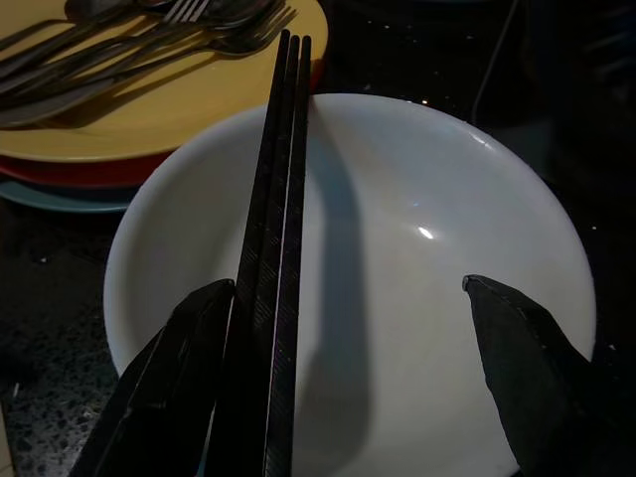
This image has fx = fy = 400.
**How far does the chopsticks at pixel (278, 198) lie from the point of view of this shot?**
Roughly 4.7 inches

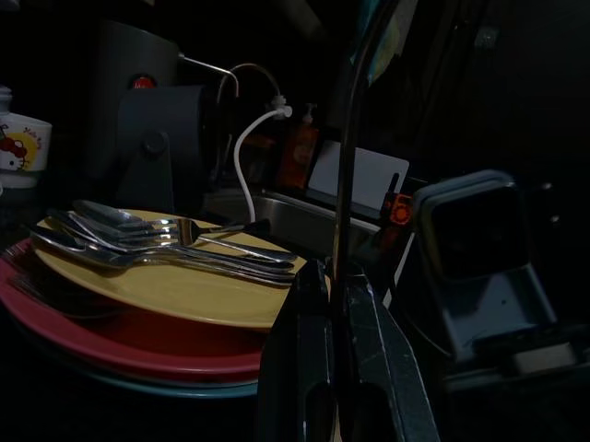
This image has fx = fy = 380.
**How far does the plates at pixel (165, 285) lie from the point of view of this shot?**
Roughly 9.7 inches

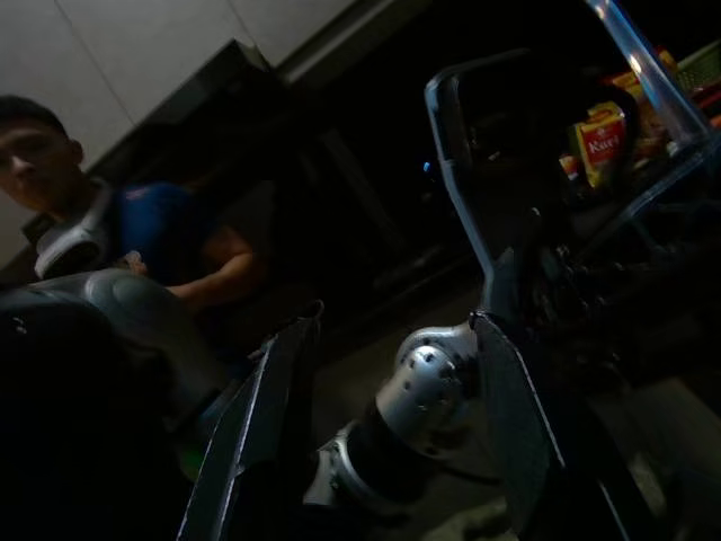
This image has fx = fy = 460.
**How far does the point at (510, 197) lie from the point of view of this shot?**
Roughly 6.6 inches

